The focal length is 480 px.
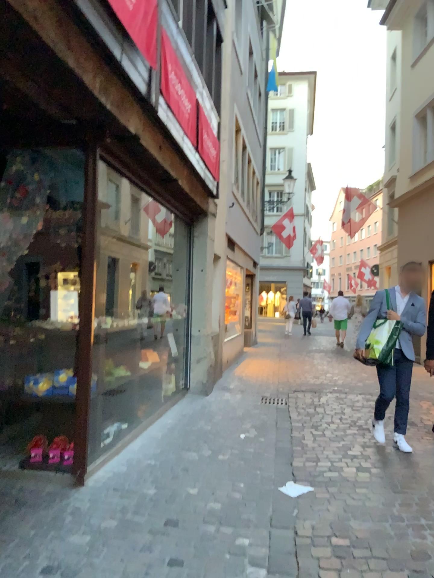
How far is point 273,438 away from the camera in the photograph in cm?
478

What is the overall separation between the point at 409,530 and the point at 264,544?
0.88 meters

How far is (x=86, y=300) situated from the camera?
3416mm

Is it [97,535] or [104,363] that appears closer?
[97,535]

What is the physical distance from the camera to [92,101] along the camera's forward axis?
304cm

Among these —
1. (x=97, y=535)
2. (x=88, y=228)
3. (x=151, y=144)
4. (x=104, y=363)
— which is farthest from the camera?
(x=104, y=363)

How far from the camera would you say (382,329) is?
4.44 meters

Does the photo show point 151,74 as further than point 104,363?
No

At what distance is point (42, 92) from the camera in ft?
9.23

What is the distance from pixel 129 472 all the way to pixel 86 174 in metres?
2.25

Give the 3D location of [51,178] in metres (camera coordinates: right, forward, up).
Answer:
(-1.34, 3.95, 0.85)

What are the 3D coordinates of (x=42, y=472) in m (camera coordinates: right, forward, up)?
(-1.28, 3.57, -1.40)

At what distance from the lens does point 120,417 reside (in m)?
4.61

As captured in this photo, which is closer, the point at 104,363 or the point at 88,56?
the point at 88,56

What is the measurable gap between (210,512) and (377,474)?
4.94ft

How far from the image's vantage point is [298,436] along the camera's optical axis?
487 centimetres

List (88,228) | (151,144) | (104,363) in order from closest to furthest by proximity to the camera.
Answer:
(88,228)
(151,144)
(104,363)

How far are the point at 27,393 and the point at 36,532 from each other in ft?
3.68

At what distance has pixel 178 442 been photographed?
4.55m

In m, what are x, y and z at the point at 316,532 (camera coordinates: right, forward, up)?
(0.59, 2.83, -1.46)

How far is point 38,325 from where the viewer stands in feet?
12.2

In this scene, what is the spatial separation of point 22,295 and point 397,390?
11.2ft

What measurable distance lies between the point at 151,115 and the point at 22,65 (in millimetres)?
1575
